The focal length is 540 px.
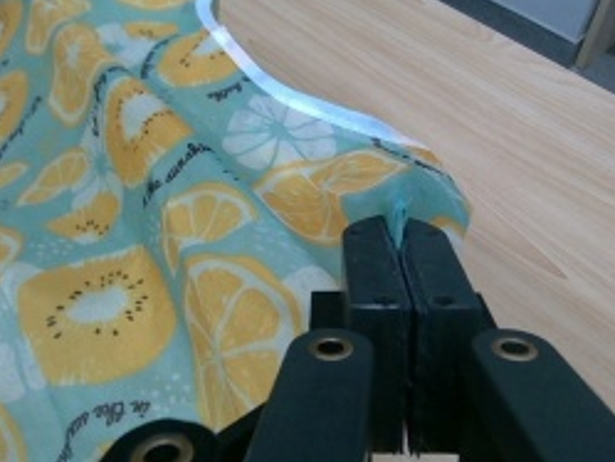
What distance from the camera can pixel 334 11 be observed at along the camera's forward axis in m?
0.502

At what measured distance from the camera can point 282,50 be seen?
46.4 centimetres

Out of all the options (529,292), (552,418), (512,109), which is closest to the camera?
(552,418)

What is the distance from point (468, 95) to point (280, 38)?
17.3cm

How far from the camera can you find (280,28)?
48.5 cm

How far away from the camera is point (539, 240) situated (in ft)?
1.089

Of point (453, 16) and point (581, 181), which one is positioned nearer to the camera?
point (581, 181)

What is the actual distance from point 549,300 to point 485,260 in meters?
0.043

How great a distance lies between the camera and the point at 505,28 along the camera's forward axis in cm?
138.1

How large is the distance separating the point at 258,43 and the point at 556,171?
27.1 centimetres

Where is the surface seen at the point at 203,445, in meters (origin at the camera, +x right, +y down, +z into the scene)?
(-0.011, 0.023, 0.058)

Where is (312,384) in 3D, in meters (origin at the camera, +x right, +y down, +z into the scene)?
(0.001, 0.018, 0.064)

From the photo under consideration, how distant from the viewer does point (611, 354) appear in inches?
11.14

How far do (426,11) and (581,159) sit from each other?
0.219 m

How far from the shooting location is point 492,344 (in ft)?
0.228

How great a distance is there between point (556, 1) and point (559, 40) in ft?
0.332

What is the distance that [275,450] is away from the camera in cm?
5.4

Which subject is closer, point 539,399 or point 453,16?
point 539,399

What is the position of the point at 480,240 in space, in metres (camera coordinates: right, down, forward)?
(0.110, 0.006, 0.333)

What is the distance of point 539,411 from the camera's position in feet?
0.186

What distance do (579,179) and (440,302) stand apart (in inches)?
13.19

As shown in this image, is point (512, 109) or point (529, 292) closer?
point (529, 292)

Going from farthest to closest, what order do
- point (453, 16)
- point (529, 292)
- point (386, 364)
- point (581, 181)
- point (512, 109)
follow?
point (453, 16), point (512, 109), point (581, 181), point (529, 292), point (386, 364)
